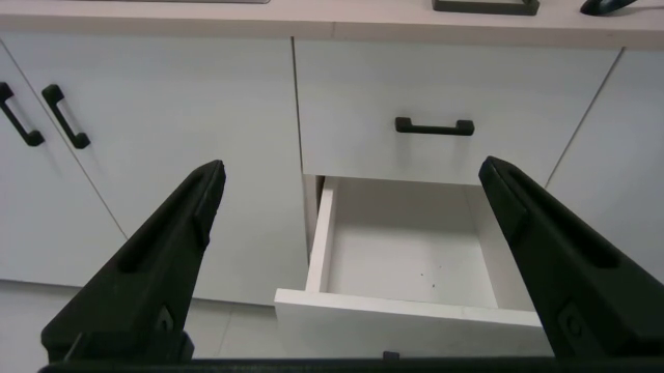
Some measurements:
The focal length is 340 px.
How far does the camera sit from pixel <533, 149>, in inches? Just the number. 18.5
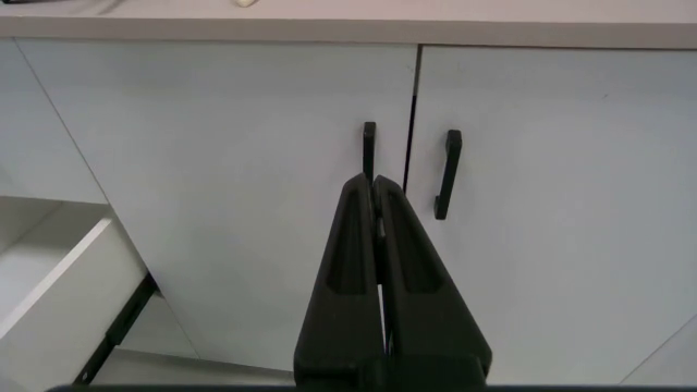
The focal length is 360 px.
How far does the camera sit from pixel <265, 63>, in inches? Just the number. 11.7
